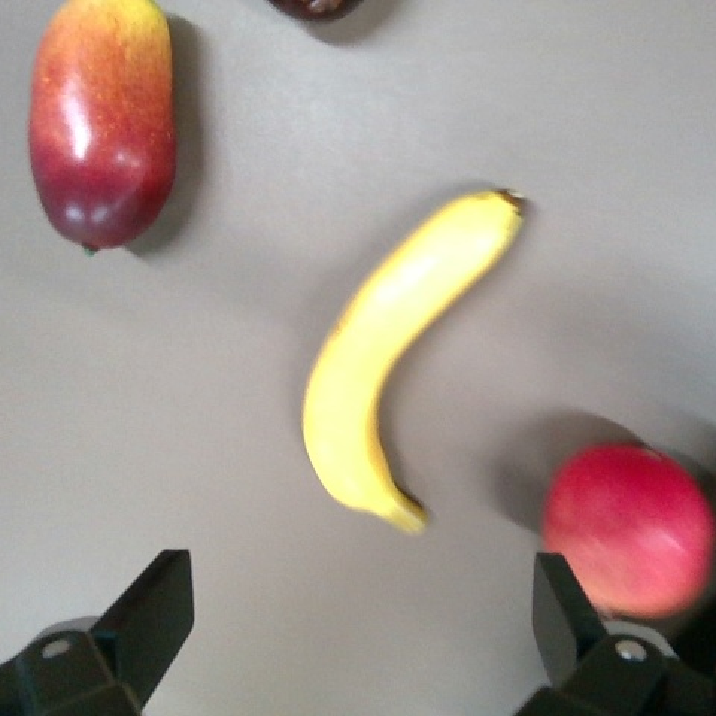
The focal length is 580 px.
(1) Which vertical edge of the picture, right or left, is furthest from the apple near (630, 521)?
Solution: Left.
(2) Suppose a half-photo thumbnail must include the apple. Which half, left or right, should it show?
Solution: Right.
